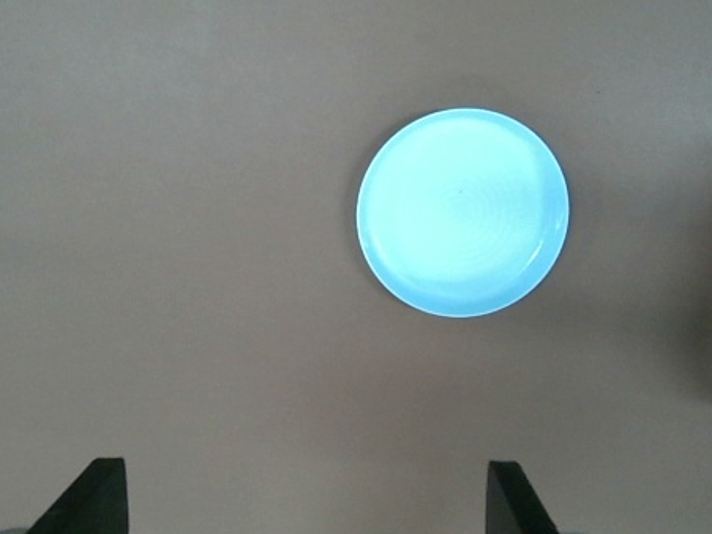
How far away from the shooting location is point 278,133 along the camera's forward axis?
54.5 centimetres

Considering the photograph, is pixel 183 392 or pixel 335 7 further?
pixel 183 392

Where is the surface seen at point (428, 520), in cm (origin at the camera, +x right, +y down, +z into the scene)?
(7.4, 26.1, 63.0)

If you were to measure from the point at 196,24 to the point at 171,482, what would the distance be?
17.71 inches

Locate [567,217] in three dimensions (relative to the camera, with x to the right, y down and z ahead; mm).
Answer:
(184, -43, 536)

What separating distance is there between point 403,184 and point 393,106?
6.8 centimetres

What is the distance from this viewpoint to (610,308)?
0.572m

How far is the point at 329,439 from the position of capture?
0.612m

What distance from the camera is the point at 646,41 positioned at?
517 mm

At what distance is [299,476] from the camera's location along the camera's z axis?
0.623m

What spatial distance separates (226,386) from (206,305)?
0.277ft

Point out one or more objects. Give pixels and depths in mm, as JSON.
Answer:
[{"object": "light blue plate", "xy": [461, 214], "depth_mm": 553}]

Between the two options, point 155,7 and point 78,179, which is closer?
point 155,7

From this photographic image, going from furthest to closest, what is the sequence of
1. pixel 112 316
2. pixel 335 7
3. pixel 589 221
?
1. pixel 112 316
2. pixel 589 221
3. pixel 335 7

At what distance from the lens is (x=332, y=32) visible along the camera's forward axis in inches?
20.62

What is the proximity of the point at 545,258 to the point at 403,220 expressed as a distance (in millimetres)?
131

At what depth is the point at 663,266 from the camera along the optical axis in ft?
1.841

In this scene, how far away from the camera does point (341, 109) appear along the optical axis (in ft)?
1.766
